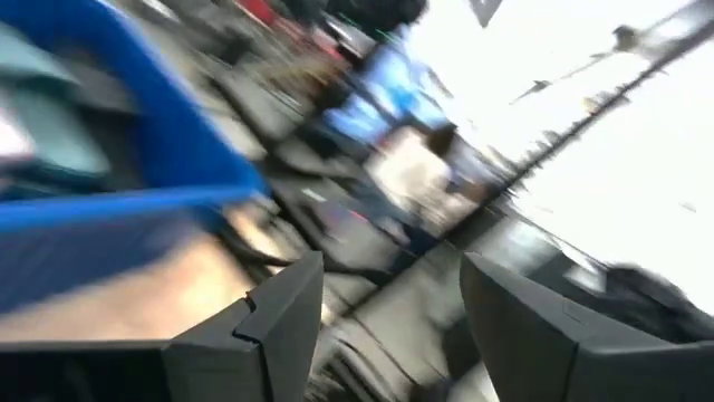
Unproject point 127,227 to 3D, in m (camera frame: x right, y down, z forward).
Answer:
(-0.239, 0.023, 0.369)

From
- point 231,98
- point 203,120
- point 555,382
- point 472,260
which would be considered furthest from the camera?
point 231,98

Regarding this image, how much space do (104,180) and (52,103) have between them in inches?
4.72

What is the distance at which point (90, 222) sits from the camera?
317 mm

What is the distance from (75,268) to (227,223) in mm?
359

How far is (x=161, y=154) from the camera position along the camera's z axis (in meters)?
0.651

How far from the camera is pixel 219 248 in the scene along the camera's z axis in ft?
2.310

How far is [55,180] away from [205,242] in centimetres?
26.3

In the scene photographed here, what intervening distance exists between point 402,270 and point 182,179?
0.434 meters

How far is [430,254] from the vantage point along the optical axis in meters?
0.682

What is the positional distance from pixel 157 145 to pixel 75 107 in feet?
0.456

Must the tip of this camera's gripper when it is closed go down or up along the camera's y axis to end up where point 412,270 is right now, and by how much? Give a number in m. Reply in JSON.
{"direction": "down", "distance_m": 0.107}

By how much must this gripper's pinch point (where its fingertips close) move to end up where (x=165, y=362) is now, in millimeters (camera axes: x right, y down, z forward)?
(-29, -4, -75)

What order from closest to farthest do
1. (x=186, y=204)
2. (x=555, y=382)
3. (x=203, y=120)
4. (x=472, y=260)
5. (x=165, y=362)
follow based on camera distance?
(x=165, y=362) → (x=555, y=382) → (x=472, y=260) → (x=186, y=204) → (x=203, y=120)

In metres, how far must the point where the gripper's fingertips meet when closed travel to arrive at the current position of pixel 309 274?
0.031

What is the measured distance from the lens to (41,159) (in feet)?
1.439

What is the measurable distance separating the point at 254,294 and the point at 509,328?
5.5cm

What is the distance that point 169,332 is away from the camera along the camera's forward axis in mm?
525

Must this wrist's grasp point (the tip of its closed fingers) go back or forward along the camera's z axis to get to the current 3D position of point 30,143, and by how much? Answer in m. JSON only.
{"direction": "forward", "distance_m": 0.320}

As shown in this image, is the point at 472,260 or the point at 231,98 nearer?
the point at 472,260

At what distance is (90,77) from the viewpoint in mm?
577

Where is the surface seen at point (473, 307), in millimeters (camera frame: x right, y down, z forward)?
(30, 27, 96)

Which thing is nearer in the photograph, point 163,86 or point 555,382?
point 555,382

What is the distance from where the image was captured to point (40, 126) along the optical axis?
0.454m

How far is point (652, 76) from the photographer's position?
58.3 cm

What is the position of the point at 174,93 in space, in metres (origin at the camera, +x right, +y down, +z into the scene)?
(-0.330, -0.198, 0.639)

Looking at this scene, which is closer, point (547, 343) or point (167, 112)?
point (547, 343)
